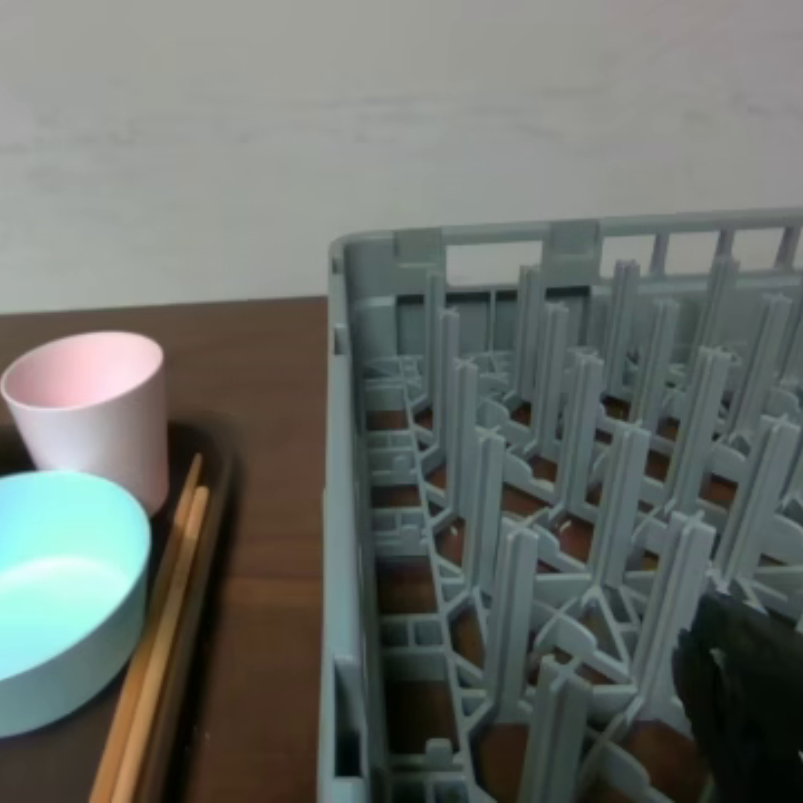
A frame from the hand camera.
To retreat from the light-blue bowl at (23, 549), should a gripper at the image's centre head right or left in the picture?
(A) right (B) left
Answer: (A)
If the image is split into two equal columns numbered 0 and 1 from the right, which holds the light-blue bowl at (23, 549), column 1 or column 0?
(A) column 1 (B) column 0
Answer: (A)
